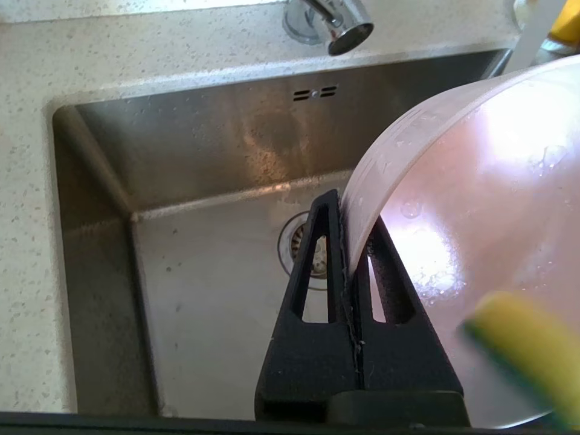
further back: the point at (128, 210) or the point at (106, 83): The point at (128, 210)
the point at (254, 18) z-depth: 43.5 centimeters
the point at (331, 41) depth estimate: 36.0 centimeters
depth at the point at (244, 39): 41.9 centimeters
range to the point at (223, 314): 50.4 centimeters
